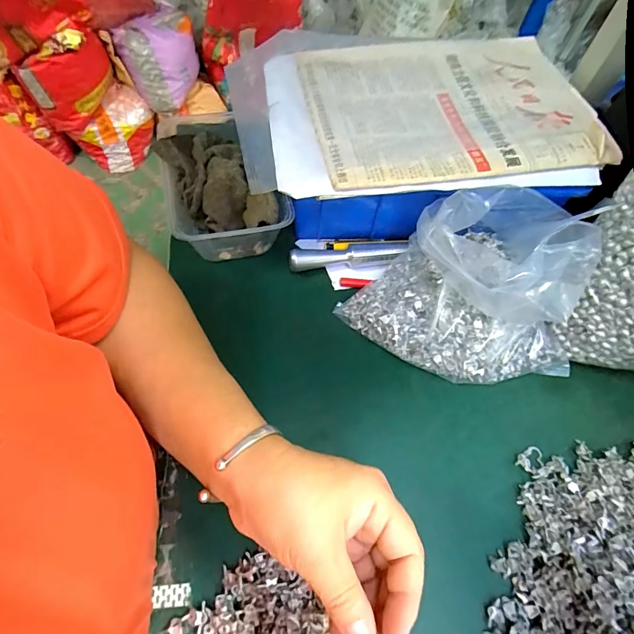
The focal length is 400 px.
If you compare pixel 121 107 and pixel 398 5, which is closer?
pixel 398 5

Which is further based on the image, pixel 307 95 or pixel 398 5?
pixel 398 5

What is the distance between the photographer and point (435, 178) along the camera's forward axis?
34.3 centimetres

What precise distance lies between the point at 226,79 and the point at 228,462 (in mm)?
1647

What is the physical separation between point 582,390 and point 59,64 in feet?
5.433

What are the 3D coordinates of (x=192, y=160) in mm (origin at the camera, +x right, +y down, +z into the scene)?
(-123, -155, 399)

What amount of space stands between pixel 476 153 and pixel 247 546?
369 millimetres

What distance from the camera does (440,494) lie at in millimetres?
317

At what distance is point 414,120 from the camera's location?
37.5 cm

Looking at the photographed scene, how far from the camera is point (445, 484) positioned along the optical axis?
321 millimetres

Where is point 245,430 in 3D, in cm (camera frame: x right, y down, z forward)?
(-4.0, 6.3, 22.3)

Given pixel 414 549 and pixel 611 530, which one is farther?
pixel 611 530

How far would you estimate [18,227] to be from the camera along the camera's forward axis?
0.158 m

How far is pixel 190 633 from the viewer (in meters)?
0.257

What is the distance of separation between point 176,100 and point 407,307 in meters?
1.457

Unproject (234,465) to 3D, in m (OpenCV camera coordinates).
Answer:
(-0.044, 0.079, 0.213)

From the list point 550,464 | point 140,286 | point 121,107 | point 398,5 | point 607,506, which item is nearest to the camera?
point 140,286

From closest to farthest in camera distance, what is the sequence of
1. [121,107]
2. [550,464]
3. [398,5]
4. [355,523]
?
[355,523] < [550,464] < [398,5] < [121,107]

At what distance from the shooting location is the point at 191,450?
0.760ft

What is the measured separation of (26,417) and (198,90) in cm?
158.7

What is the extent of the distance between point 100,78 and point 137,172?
0.306 meters

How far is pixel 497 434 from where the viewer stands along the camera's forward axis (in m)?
0.345

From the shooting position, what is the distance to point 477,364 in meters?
0.354
